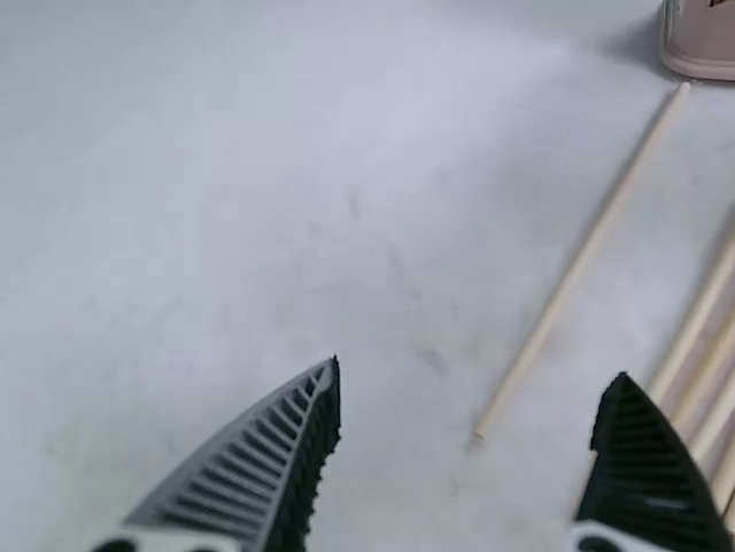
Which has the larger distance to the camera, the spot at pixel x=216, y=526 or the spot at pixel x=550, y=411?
spot at pixel x=550, y=411
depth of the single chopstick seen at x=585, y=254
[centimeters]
21.8
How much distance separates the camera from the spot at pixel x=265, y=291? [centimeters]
24.3
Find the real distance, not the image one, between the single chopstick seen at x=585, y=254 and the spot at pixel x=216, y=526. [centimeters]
18.5
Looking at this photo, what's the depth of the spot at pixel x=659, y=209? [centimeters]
22.0
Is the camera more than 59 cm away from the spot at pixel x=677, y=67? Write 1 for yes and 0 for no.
0
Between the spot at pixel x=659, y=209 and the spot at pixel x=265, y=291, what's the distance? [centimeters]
17.6
